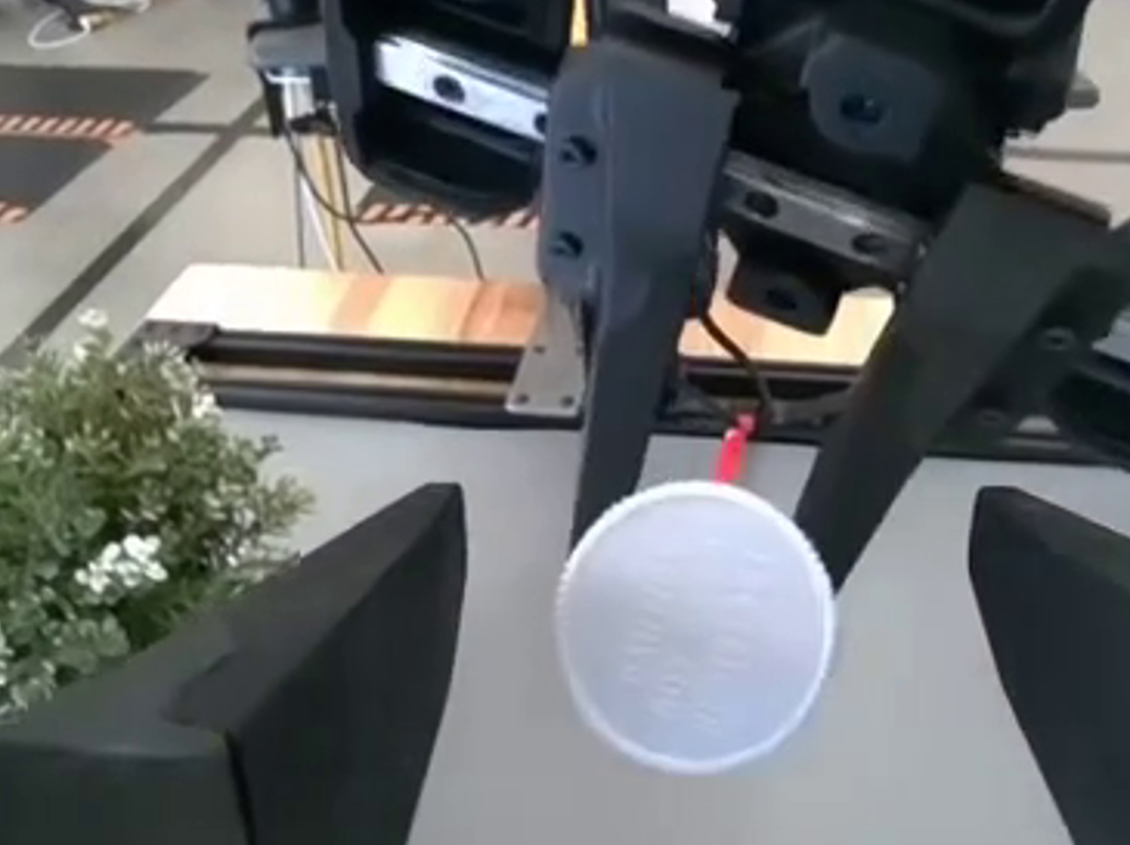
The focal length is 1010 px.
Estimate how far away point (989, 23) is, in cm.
14.2
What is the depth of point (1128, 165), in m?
2.675
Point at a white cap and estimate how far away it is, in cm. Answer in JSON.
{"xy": [701, 629], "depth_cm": 9.5}
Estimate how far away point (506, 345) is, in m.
0.737
